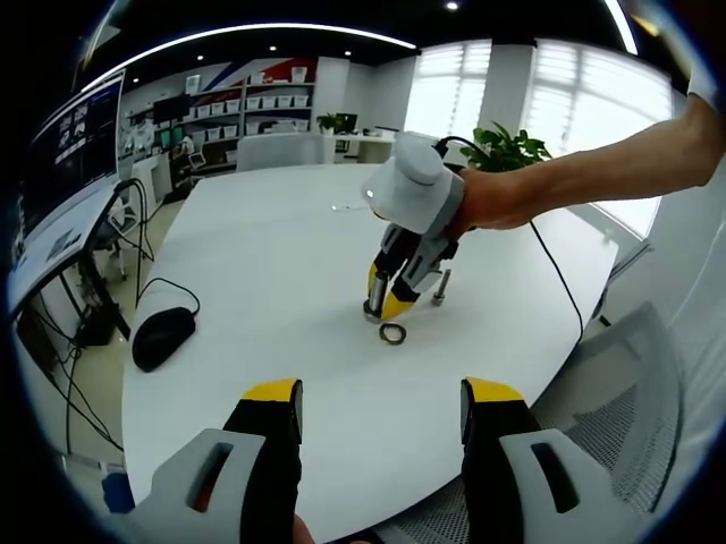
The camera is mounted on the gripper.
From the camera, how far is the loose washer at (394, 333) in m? 0.301 m
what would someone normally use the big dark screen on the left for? showing images or information
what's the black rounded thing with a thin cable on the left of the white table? a computer mouse
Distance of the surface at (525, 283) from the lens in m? 0.444 m
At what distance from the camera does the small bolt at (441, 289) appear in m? 0.352 m
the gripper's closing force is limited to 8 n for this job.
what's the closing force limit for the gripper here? the closing force is limited to 8 n.
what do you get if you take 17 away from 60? 43
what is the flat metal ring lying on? the white table
